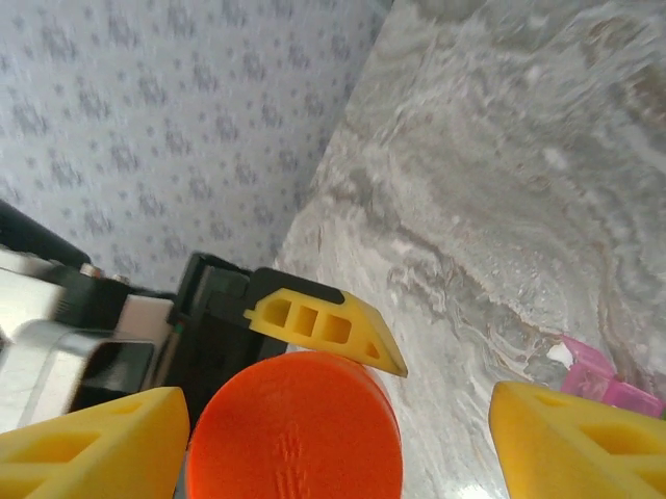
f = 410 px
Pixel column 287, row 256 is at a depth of 28.7 in.
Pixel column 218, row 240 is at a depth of 30.5 in.
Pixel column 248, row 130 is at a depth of 28.9 in.
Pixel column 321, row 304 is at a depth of 6.4 in.
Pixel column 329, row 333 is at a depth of 6.3 in.
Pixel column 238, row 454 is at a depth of 3.7 in.
